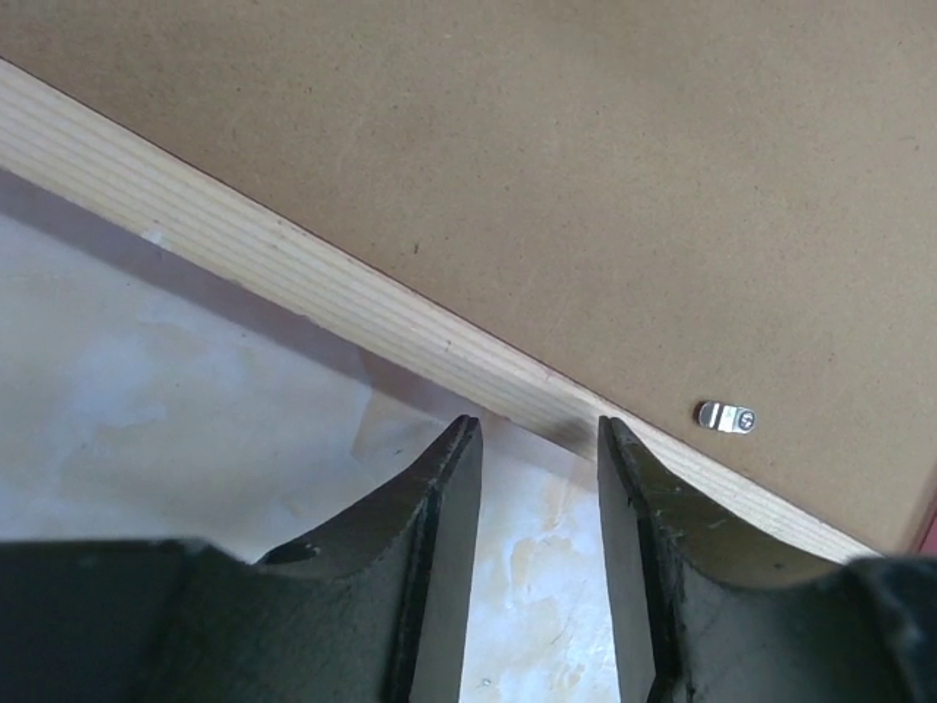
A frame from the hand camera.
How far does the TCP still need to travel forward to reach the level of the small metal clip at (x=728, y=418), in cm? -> around 2.3 cm
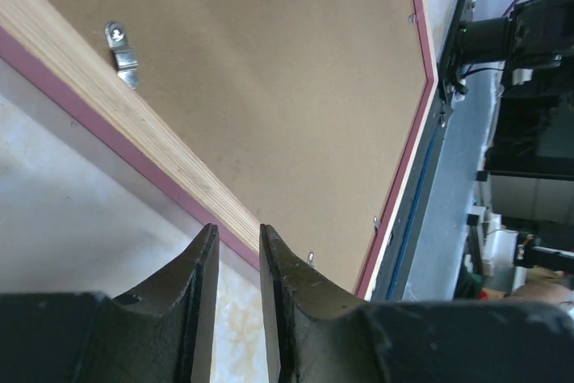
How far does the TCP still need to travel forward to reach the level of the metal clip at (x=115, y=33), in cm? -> around 4.7 cm
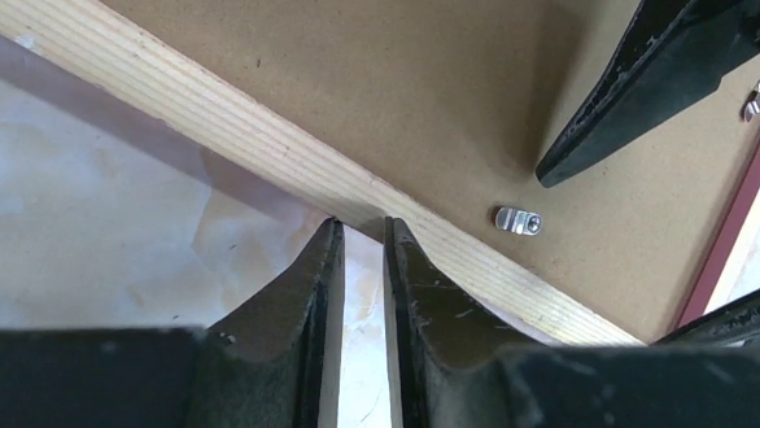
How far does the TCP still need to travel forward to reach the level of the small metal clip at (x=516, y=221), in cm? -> around 2.3 cm
